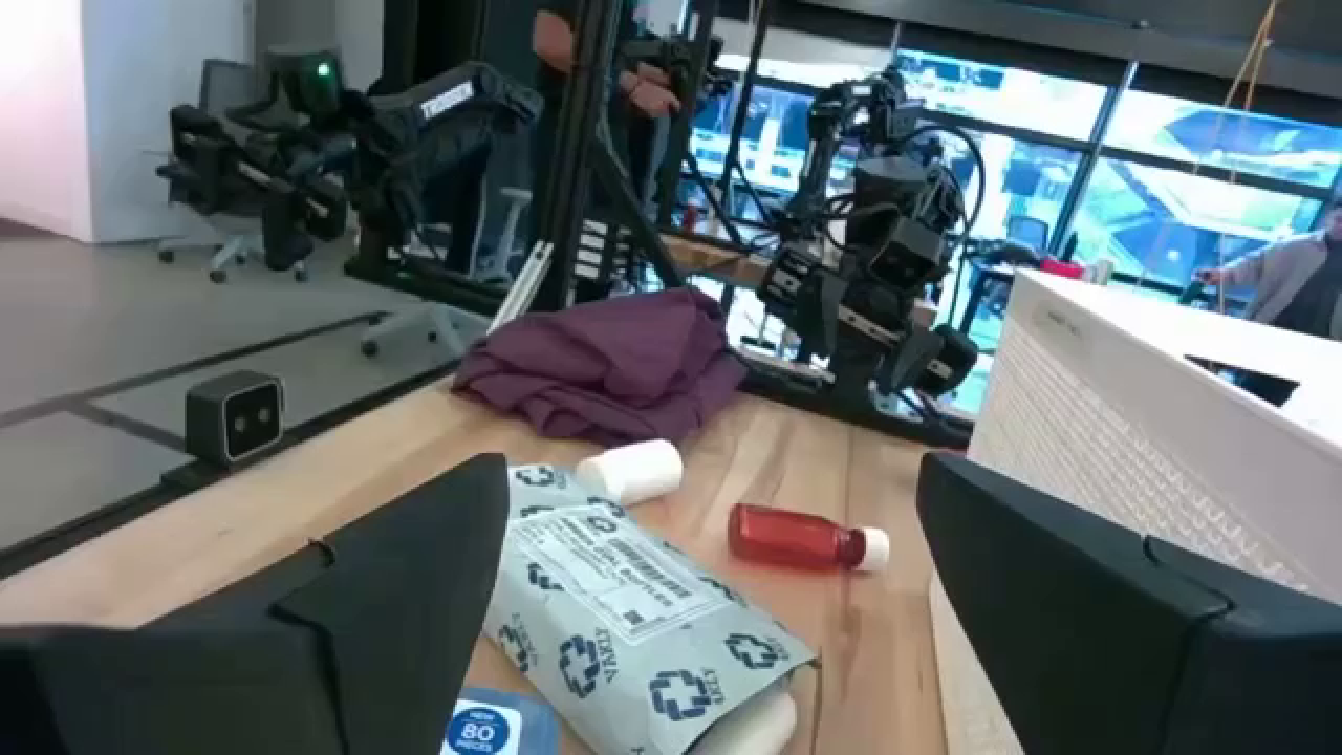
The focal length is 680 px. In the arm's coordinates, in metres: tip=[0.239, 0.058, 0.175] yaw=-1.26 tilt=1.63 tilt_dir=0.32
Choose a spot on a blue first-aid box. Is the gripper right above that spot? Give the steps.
Blue first-aid box: at (506, 724)
Where the gripper would land: below the picture
Gap right in the picture ≈ -0.041 m
Gap up in the picture ≈ 0.081 m
Picture right, in the arm's axes = (cos(yaw), sin(yaw)) = (cos(-1.26), sin(-1.26)) = (0.306, -0.952)
Picture up, in the arm's axes = (-sin(yaw), cos(yaw)) = (0.952, 0.306)
Move = gap right · picture right + gap up · picture up = -0.041 · (0.306, -0.952) + 0.081 · (0.952, 0.306) = (0.065, 0.064) m
Target = tip + move = (0.239, 0.058) + (0.065, 0.064) = (0.304, 0.122) m
Distance to move = √(0.065² + 0.064²) = 0.091 m
Lined up (within 0.02 m)? 0.091 ≥ 0.02, so no
